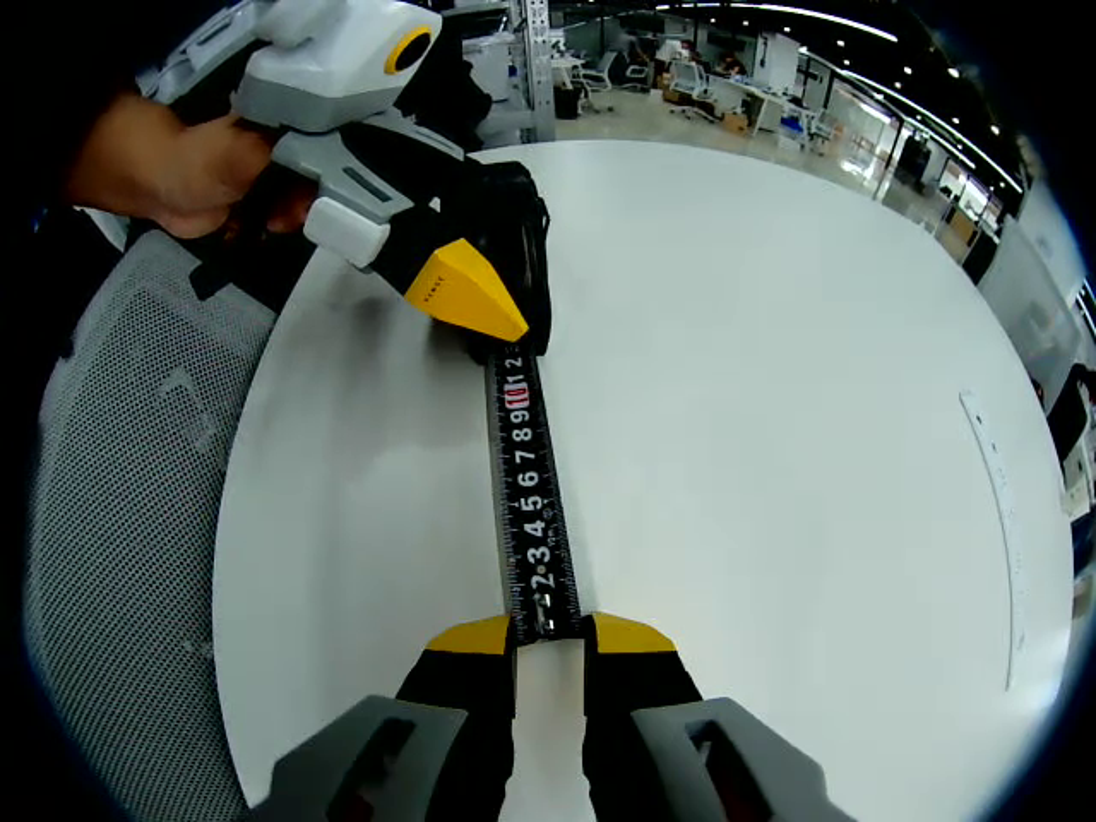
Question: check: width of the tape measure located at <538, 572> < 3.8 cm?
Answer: Yes.

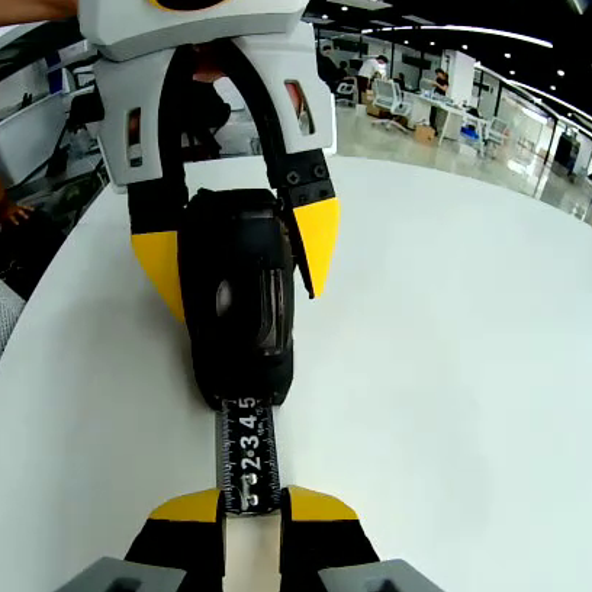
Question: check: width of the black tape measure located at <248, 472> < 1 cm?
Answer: No.

